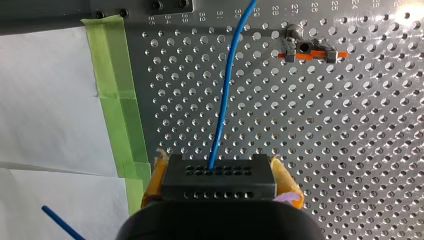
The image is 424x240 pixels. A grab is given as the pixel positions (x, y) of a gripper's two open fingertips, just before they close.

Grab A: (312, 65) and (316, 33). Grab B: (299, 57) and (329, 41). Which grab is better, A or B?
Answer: A

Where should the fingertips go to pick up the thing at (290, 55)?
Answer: [[307, 72], [313, 25]]

